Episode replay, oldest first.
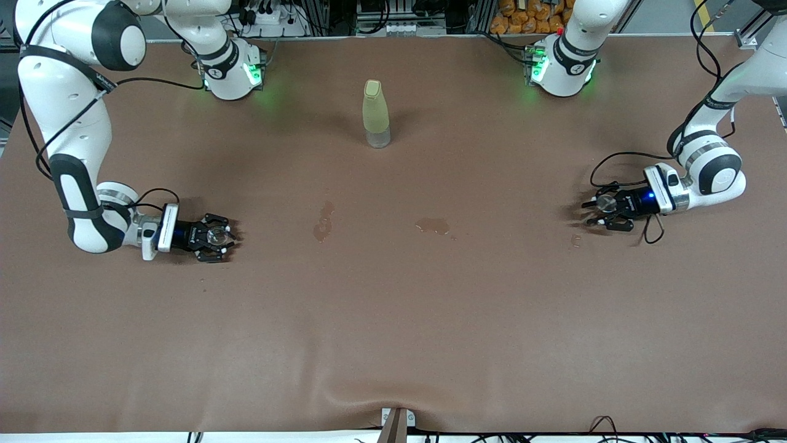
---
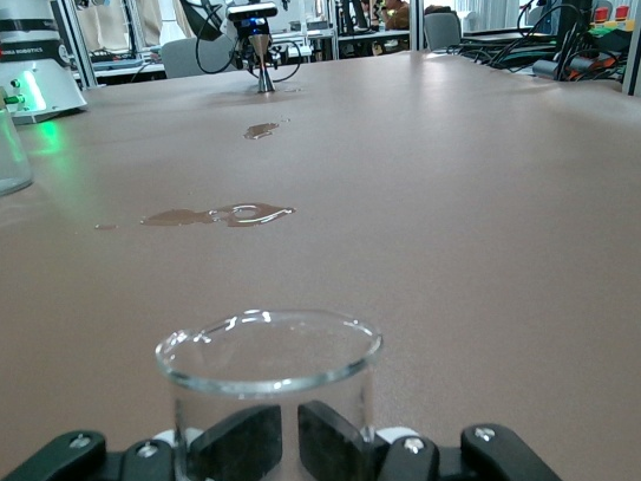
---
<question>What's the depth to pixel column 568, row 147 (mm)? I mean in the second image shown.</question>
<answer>450 mm</answer>
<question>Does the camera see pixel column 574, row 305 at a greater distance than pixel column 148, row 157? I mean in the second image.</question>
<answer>No</answer>
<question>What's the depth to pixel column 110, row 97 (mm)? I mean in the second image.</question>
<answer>1236 mm</answer>
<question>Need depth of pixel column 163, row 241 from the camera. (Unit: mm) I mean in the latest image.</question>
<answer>337 mm</answer>
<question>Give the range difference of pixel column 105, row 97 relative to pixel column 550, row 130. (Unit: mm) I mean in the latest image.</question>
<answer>738 mm</answer>
